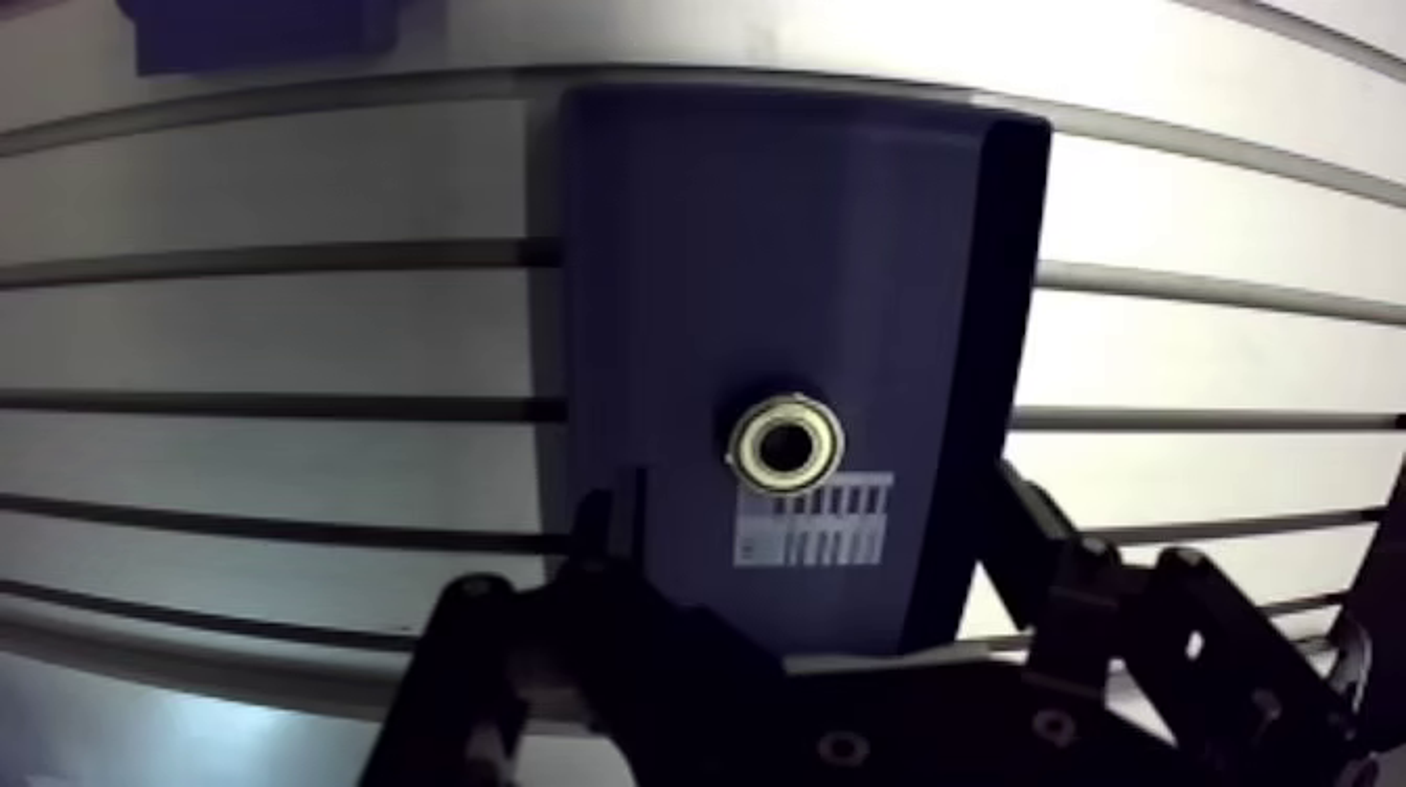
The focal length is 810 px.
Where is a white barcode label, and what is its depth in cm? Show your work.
Location: (817, 528)
Edge pixels: (737, 520), (886, 520)
Span in the image = 886 - 737 = 149 px
Physical span: about 5.0 cm
Depth = focal length * physical span / span in the image = 810 * 5.0 / 149 = 27.2 cm
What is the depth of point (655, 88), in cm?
18.8
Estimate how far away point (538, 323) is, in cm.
23.6
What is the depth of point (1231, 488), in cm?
26.7
